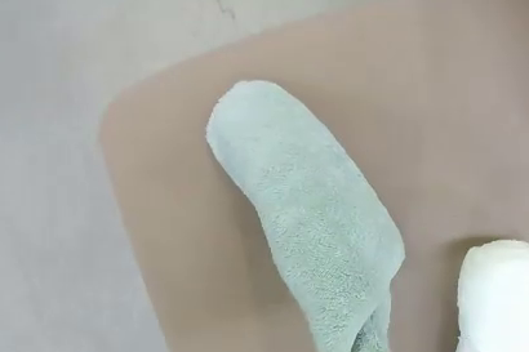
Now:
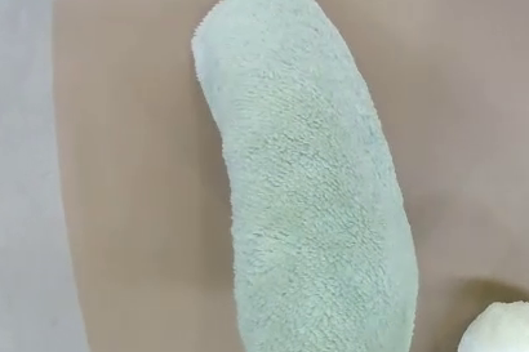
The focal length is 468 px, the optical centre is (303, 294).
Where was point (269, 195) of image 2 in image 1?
[278, 196]
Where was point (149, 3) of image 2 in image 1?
[167, 118]
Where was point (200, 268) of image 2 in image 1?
[256, 295]
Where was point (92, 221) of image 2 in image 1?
[167, 283]
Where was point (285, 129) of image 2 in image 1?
[278, 160]
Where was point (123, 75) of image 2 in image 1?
[164, 172]
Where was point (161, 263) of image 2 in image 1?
[227, 300]
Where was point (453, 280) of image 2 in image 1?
[442, 246]
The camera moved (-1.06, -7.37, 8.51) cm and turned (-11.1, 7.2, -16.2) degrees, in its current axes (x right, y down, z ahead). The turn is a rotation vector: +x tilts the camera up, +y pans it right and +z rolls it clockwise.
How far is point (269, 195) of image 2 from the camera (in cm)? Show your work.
In image 1: (278, 196)
Lens distortion: small
Without the rotation = (278, 196) rotated by (11.1, -7.2, 16.2) degrees = (260, 83)
Disparity in y = 83 - 195 = -112 px
Pixels from centre = 83 - 294 = -211 px
Depth = (focal length * move down - pixels from centre * move ahead) / disparity = (468 * (-7.37) - (-211) * 8.51) / (-112) = (-3449.16 - (-1795.61)) / (-112) = -1653.55 / (-112) = 14.8 cm
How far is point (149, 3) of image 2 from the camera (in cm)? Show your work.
In image 1: (167, 118)
Lens distortion: too large to triangulate
Depth by eye ≈ 22.3 cm
